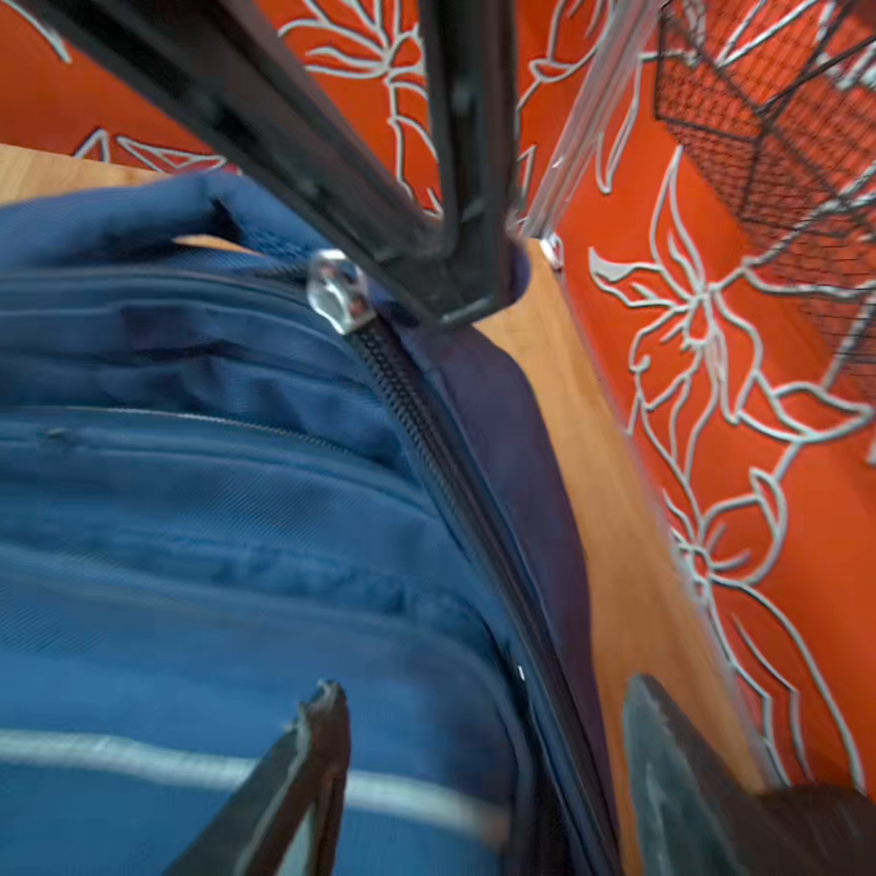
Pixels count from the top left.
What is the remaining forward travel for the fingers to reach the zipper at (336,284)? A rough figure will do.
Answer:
4 centimeters ahead.
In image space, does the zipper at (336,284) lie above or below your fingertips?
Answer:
In the picture, the zipper at (336,284) is above the fingertips.
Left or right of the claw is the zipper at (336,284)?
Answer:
Left for the zipper at (336,284).
